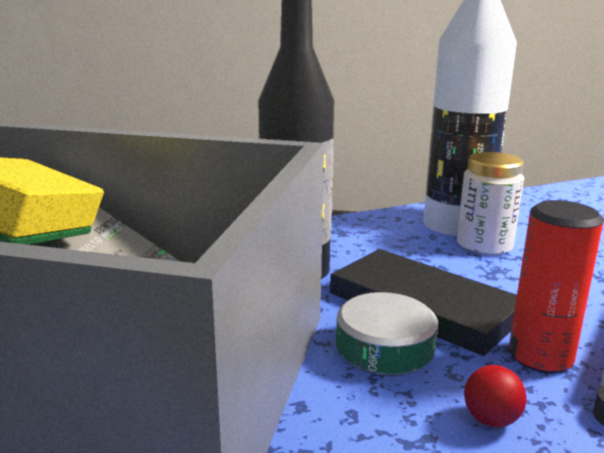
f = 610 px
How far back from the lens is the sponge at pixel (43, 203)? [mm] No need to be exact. 402 mm
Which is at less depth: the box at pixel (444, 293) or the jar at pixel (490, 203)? The box
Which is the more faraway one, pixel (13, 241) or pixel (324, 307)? Pixel (324, 307)
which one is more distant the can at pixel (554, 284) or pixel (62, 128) Pixel (62, 128)
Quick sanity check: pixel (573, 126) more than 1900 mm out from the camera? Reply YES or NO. YES
